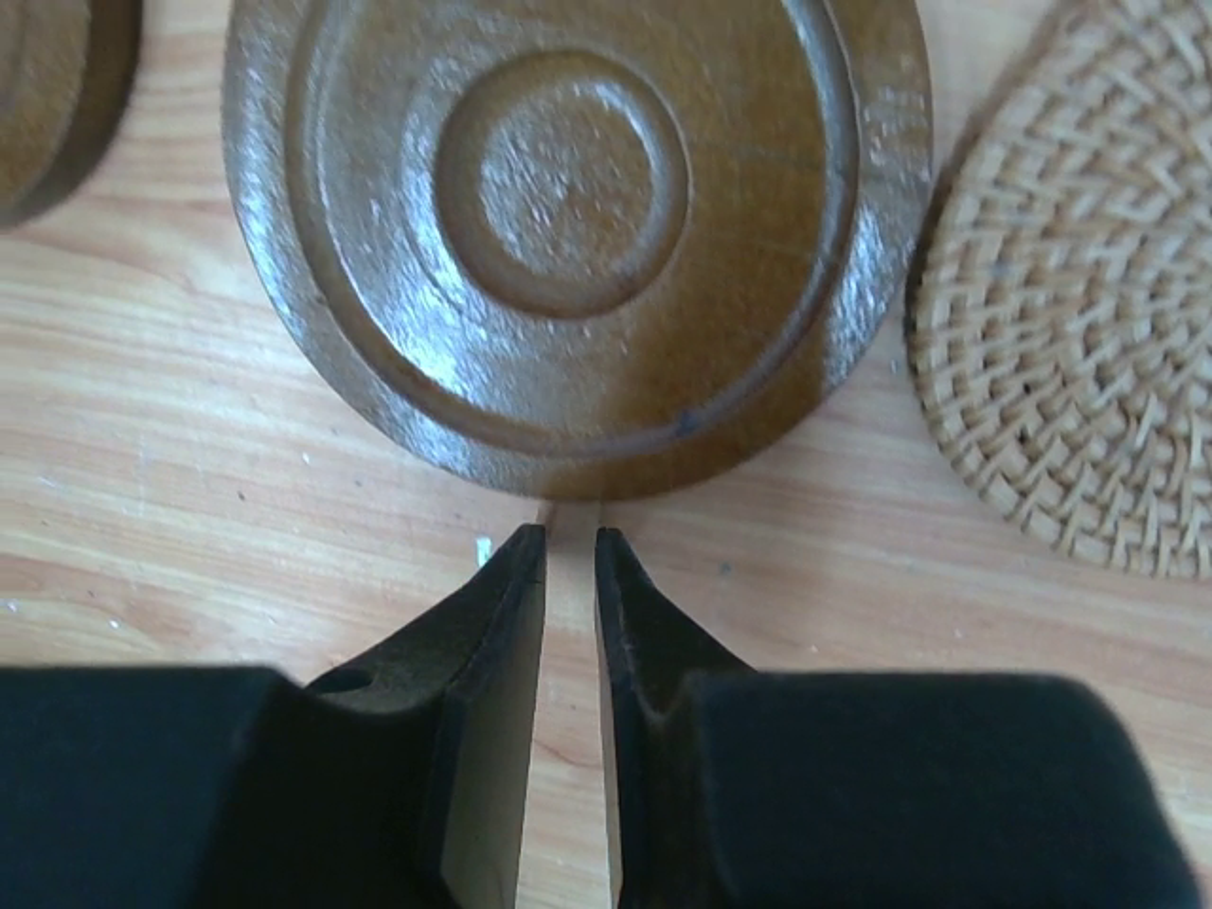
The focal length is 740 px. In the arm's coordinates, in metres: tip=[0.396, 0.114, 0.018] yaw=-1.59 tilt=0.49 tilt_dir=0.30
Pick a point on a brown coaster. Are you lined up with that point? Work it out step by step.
Brown coaster: pixel (582, 241)
Going straight down, the gripper lands at: (572, 538)
Error right in the image ~ 0.004 m
Error up in the image ~ 0.060 m
Image right, in the arm's axes = (cos(yaw), sin(yaw)) = (cos(-1.59), sin(-1.59)) = (-0.019, -1.000)
Image up, in the arm's axes = (-sin(yaw), cos(yaw)) = (1.000, -0.019)
Move = error right * image right + error up * image up = 0.004 * (-0.019, -1.000) + 0.060 * (1.000, -0.019) = (0.060, -0.005) m
New position = tip + move = (0.396, 0.114) + (0.060, -0.005) = (0.456, 0.109) m
Length of the move = sqrt(0.060**2 + (-0.005)**2) = 0.060 m
Lined up (within 0.02 m)? 0.060 >= 0.02, so no
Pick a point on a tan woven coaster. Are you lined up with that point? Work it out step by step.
Tan woven coaster: pixel (1063, 320)
Going straight down, the gripper lands at: (572, 538)
Error right in the image ~ 0.081 m
Error up in the image ~ 0.050 m
Image right, in the arm's axes = (cos(yaw), sin(yaw)) = (cos(-1.59), sin(-1.59)) = (-0.019, -1.000)
Image up, in the arm's axes = (-sin(yaw), cos(yaw)) = (1.000, -0.019)
Move = error right * image right + error up * image up = 0.081 * (-0.019, -1.000) + 0.050 * (1.000, -0.019) = (0.048, -0.082) m
New position = tip + move = (0.396, 0.114) + (0.048, -0.082) = (0.444, 0.032) m
Length of the move = sqrt(0.048**2 + (-0.082)**2) = 0.095 m
Lined up (within 0.02 m)? 0.095 >= 0.02, so no
